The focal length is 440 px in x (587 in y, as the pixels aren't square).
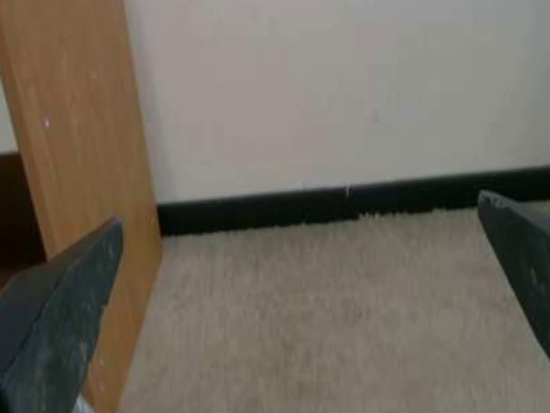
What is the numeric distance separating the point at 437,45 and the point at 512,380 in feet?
1.35

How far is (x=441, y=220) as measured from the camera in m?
0.83

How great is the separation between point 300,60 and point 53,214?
1.472ft

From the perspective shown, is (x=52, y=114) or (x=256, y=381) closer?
(x=52, y=114)

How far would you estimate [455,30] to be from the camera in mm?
732

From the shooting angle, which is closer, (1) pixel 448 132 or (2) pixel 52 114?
(2) pixel 52 114

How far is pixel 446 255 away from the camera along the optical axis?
0.76 meters

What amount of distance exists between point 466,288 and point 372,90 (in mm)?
288

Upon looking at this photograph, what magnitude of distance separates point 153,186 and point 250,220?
0.19m

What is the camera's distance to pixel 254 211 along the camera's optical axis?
837mm

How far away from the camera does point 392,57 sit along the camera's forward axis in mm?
746

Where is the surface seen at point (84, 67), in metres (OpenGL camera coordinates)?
(-0.228, 0.125, -0.515)

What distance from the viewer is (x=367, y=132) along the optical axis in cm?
79.4

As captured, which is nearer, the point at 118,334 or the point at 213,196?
the point at 118,334

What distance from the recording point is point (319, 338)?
2.109 feet

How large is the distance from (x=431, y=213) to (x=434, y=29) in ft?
0.88

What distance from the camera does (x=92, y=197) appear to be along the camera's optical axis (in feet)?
1.71

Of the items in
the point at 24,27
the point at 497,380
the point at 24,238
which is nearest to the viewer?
the point at 24,27

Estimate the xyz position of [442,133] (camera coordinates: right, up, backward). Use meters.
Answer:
(0.305, 0.101, -0.802)

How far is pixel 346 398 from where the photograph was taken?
0.56 metres

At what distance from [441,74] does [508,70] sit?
12.0cm

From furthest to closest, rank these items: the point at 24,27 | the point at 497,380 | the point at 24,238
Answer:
the point at 24,238 → the point at 497,380 → the point at 24,27

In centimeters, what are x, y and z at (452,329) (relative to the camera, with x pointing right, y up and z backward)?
(25.4, -13.1, -63.8)
